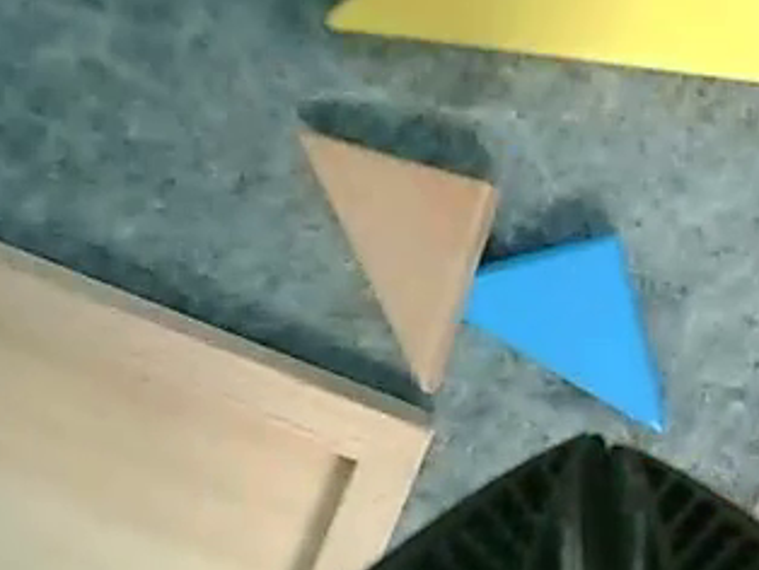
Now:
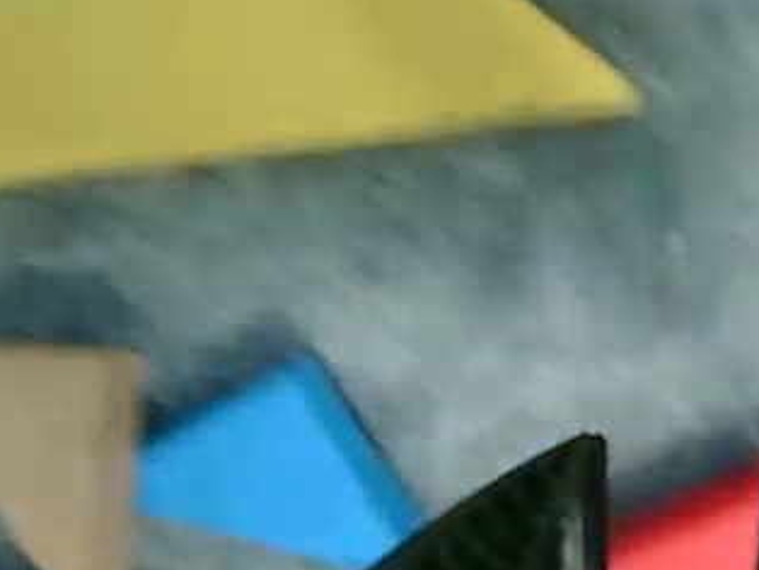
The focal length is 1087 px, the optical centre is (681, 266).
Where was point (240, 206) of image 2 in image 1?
[597, 108]
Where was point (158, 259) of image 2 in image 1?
[522, 131]
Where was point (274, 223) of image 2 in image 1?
[617, 127]
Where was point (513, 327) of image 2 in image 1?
out of view
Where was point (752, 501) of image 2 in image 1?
out of view
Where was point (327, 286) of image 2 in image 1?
[639, 184]
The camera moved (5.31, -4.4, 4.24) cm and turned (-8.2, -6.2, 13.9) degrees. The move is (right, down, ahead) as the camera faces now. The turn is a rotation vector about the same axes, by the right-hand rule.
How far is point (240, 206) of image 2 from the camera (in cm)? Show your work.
Same point in image 1: (597, 108)
Lens distortion: small
Corrected for the turn = (597, 108) rotated by (8.2, 6.2, -13.9) degrees = (658, -41)
Disparity in x = 658 - 240 = 418 px
Pixels from centre = 658 - 681 = -23 px
Depth = (focal length * move right - pixels from centre * move ahead) / disparity = (1087 * 5.31 - (-23) * 4.24) / 418 = (5771.97 - (-97.52)) / 418 = 5869.49 / 418 = 14.0 cm
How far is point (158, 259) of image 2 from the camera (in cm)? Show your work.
Same point in image 1: (522, 131)
Lens distortion: small
Corrected for the turn = (522, 131) rotated by (8.2, 6.2, -13.9) degrees = (590, 2)
Disparity in x = 590 - 158 = 432 px
Pixels from centre = 590 - 681 = -91 px
Depth = (focal length * move right - pixels from centre * move ahead) / disparity = (1087 * 5.31 - (-91) * 4.24) / 432 = (5771.97 - (-385.84)) / 432 = 6157.81 / 432 = 14.3 cm
